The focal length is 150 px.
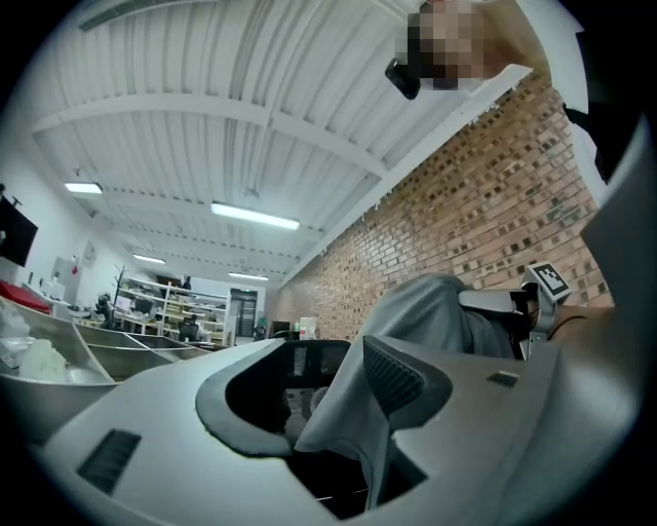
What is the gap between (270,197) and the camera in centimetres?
216.5

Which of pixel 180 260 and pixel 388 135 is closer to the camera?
pixel 388 135

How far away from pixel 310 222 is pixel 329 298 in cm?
140.8

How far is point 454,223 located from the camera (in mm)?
854

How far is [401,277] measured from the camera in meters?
1.198

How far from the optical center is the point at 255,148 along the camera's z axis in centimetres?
142.3

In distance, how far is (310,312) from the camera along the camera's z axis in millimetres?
2799

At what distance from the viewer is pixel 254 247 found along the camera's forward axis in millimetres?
3620

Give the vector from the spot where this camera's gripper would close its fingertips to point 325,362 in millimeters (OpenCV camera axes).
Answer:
(-2, 325, 402)

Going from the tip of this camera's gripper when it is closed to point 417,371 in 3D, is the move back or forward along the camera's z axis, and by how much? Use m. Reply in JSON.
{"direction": "back", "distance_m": 0.058}

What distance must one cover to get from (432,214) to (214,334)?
5.342 metres

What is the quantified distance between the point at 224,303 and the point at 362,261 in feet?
13.962

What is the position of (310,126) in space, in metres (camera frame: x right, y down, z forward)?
(-0.132, -1.284, 1.209)

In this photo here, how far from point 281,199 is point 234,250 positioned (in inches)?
86.65

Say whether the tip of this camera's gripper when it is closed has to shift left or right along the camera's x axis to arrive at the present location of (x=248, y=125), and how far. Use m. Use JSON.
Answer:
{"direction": "left", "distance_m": 0.770}

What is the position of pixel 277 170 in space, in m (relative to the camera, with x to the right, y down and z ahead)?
(-0.582, -1.128, 1.725)

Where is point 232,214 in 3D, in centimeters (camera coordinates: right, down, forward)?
(-117.6, -59.2, 176.8)

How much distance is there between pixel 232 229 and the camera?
288.9cm

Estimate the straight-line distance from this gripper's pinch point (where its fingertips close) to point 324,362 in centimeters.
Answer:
51.7

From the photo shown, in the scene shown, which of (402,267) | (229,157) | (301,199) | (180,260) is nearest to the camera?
(402,267)

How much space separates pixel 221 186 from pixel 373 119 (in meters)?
2.114

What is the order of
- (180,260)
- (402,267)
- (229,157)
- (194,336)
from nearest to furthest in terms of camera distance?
(402,267), (229,157), (194,336), (180,260)

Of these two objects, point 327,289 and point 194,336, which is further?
point 194,336

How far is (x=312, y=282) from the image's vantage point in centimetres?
297.4

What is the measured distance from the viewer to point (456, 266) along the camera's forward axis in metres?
0.812

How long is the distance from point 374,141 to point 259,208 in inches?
76.21
